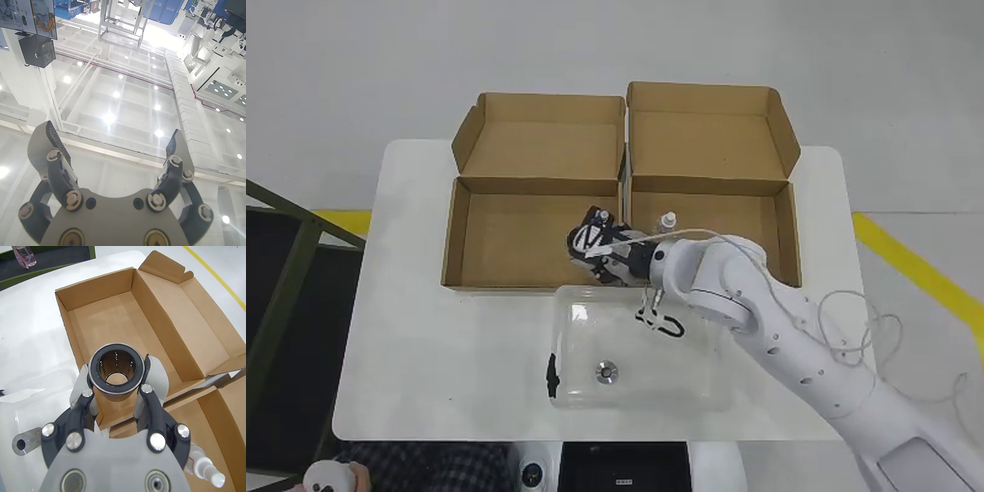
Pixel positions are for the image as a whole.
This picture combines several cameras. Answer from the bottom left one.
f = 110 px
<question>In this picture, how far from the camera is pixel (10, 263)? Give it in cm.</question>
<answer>I'd estimate 58.2 centimetres.</answer>
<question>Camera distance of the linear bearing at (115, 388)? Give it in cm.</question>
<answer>Looks like 10.1 centimetres.</answer>
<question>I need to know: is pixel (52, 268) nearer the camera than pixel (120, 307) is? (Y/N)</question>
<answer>N</answer>
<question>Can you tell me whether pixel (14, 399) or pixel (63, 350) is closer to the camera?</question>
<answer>Going with pixel (14, 399).</answer>
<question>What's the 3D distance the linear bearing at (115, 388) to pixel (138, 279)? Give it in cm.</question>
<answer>Just about 30.9 centimetres.</answer>
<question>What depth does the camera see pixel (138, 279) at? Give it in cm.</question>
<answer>27.5 centimetres or so.</answer>
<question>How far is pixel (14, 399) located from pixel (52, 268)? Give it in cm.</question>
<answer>About 68.9 centimetres.</answer>
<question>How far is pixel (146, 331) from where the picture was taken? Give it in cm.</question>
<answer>The camera is 29.4 centimetres from pixel (146, 331).</answer>
